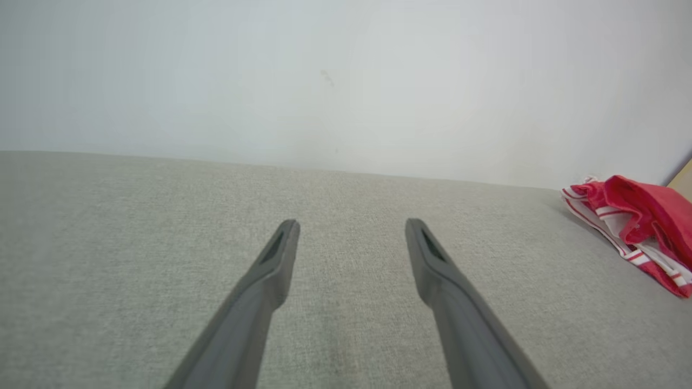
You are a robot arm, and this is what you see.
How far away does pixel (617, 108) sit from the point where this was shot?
Pixel (617, 108) sits about 73.0 cm away.
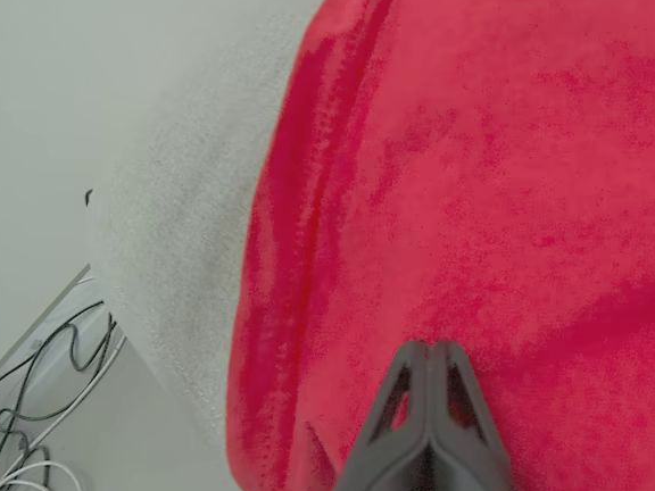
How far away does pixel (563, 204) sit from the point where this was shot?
Pixel (563, 204) sits about 10.6 cm away.
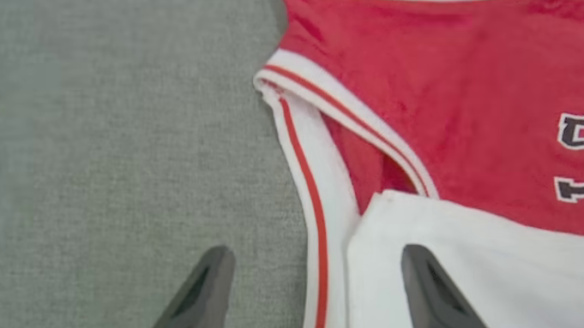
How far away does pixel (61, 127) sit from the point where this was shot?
Pixel (61, 127) sits about 17.0 cm away.
